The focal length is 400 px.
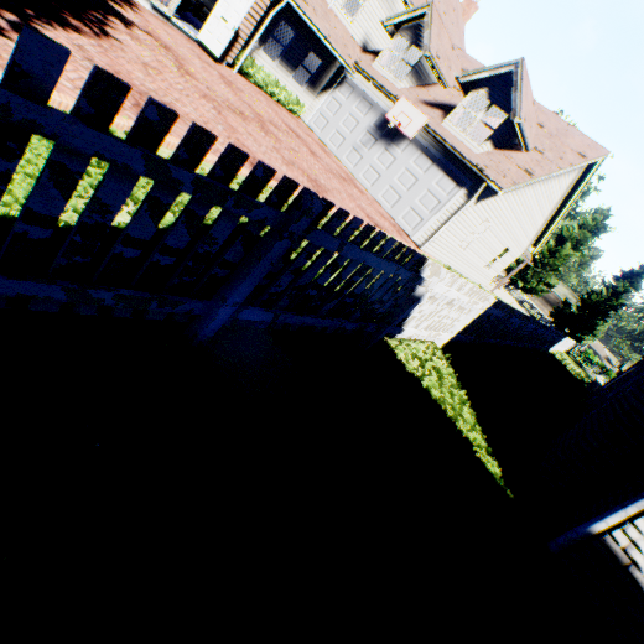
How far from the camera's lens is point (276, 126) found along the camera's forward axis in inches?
515

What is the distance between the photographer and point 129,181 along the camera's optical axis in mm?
1717

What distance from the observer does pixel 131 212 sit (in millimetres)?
4368

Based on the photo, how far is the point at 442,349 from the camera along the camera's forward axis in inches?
293

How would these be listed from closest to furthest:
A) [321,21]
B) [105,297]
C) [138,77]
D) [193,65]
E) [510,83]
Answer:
1. [105,297]
2. [138,77]
3. [193,65]
4. [510,83]
5. [321,21]

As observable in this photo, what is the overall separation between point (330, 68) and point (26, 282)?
2049 cm

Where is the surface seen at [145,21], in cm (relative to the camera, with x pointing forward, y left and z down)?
(1077, 495, -845)

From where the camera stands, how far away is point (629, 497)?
14.5 ft

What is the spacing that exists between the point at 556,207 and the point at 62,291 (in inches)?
903

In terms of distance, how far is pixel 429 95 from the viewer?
16951 millimetres

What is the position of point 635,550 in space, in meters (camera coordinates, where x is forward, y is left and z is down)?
(3.81, -2.94, 2.13)

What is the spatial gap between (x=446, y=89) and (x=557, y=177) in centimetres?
631

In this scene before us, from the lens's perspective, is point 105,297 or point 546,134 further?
point 546,134

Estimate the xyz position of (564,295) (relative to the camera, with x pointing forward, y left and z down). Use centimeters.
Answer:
(6439, -3950, -445)

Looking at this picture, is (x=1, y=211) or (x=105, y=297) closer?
(x=105, y=297)

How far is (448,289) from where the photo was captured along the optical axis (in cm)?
512

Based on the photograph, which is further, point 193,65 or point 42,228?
point 193,65

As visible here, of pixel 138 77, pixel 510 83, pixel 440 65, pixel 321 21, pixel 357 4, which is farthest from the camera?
pixel 357 4

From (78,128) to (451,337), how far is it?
22.8 ft

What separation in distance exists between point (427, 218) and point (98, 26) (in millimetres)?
11896

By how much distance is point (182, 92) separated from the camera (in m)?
8.35

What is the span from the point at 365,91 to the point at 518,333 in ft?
41.8

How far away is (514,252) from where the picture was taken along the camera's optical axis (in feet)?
71.9
